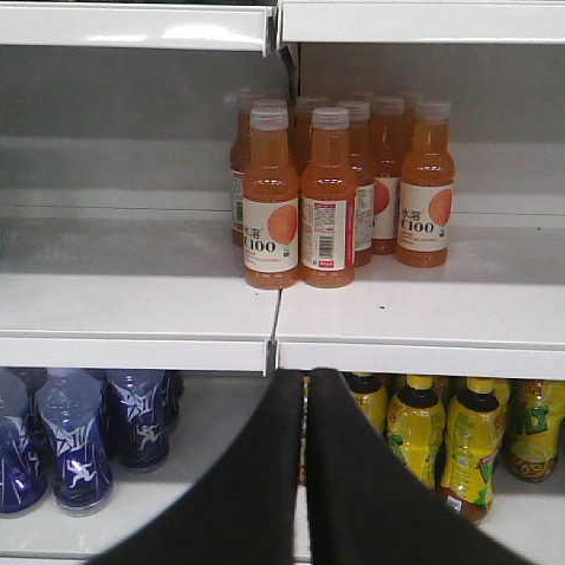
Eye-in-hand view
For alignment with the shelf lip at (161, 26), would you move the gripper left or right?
left
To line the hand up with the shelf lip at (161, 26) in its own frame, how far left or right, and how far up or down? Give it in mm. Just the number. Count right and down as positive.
[-105, -80]
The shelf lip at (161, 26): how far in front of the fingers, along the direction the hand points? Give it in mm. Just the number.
385
